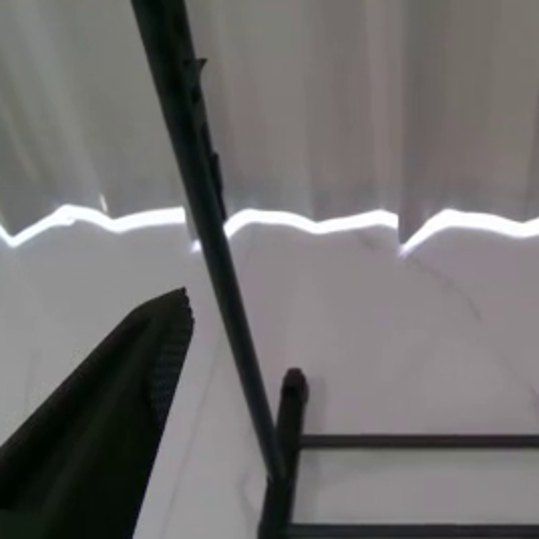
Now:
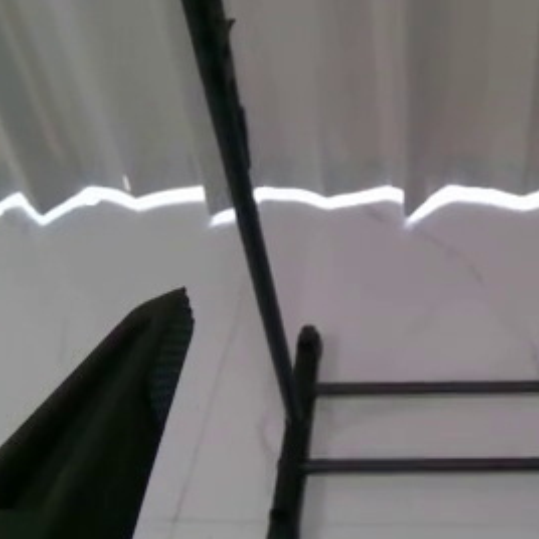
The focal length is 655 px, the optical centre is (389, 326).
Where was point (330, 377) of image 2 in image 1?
[316, 427]
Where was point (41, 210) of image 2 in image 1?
[11, 230]
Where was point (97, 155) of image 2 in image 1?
[72, 173]
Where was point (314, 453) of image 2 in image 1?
[298, 516]
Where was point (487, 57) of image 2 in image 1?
[489, 77]
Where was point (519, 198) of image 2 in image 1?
[520, 224]
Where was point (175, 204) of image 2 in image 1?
[155, 226]
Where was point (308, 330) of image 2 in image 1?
[294, 373]
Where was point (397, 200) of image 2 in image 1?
[391, 225]
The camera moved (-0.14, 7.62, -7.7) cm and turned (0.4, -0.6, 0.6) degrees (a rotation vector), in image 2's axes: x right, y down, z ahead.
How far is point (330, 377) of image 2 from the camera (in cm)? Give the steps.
In image 1: (316, 427)
Lens distortion: small
Corrected for the turn = (316, 427) rotated by (-0.4, 0.6, -0.6) degrees = (324, 432)
Disparity in y = 432 − 377 = 55 px
Pixels from centre = 432 − 326 = 106 px
Depth = (focal length × move down − pixels from centre × move ahead) ÷ disparity = (655 × 7.62 − 106 × (-7.7)) ÷ 55 = (4991.1 − (-816.2)) ÷ 55 = 5807.3 ÷ 55 = 105.6 cm
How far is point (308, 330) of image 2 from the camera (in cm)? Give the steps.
In image 1: (294, 373)
Lens distortion: small
Corrected for the turn = (294, 373) rotated by (-0.4, 0.6, -0.6) degrees = (301, 378)
Disparity in y = 378 − 330 = 48 px
Pixels from centre = 378 − 326 = 52 px
Depth = (focal length × move down − pixels from centre × move ahead) ÷ disparity = (655 × 7.62 − 52 × (-7.7)) ÷ 48 = (4991.1 − (-400.4)) ÷ 48 = 5391.5 ÷ 48 = 112.3 cm
